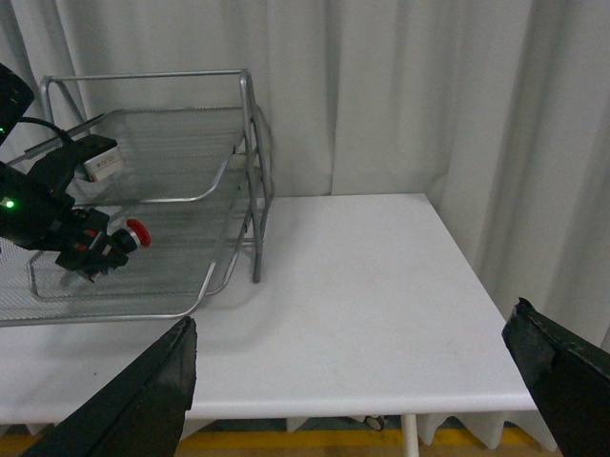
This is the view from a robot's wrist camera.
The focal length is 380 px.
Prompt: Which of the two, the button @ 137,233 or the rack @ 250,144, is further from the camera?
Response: the rack

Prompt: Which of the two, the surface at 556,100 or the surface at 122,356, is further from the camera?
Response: the surface at 556,100

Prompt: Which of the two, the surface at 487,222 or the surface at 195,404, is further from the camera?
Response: the surface at 487,222

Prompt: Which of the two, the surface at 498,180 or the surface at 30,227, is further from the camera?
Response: the surface at 498,180

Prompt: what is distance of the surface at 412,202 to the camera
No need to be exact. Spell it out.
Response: seventy-four centimetres

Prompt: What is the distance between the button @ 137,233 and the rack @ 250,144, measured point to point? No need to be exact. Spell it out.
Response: twenty centimetres

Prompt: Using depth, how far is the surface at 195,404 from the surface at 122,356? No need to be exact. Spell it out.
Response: twelve centimetres

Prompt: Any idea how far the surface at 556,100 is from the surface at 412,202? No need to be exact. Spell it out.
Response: twenty-nine centimetres

